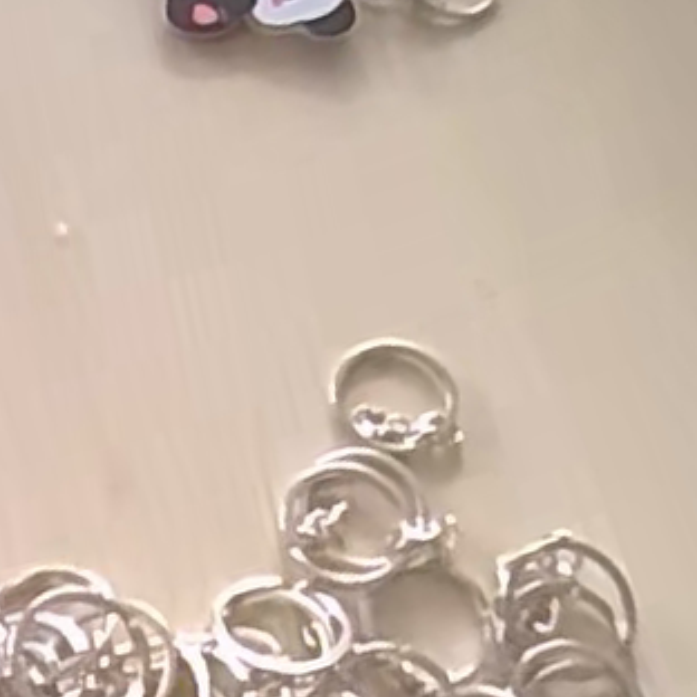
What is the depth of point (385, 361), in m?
0.28
